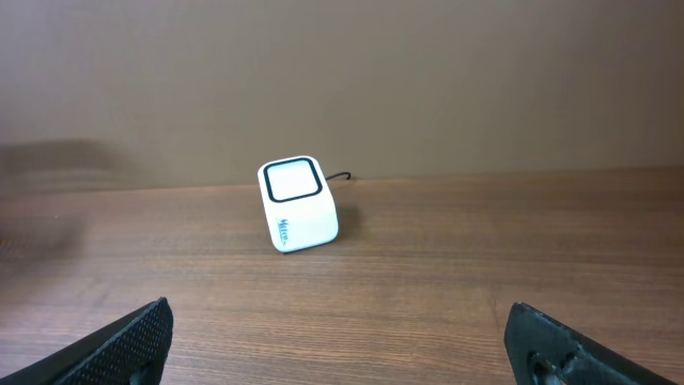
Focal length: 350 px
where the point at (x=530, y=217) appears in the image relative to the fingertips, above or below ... Above.
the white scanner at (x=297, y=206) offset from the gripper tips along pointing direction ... 32cm.
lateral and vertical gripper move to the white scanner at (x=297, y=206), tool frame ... 5cm left and 13cm down.
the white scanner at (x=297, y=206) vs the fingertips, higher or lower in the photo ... Higher.
